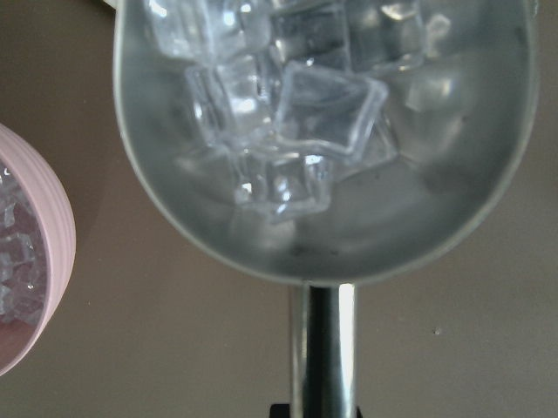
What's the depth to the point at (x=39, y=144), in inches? 12.7 inches
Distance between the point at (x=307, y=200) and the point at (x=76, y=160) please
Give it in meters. 0.284 meters
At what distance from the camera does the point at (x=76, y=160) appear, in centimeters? 32.4 centimeters
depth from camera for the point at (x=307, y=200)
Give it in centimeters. 9.9 centimeters
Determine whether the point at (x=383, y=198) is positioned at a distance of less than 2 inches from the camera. No
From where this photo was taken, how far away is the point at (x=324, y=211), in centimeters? 9.9 centimeters
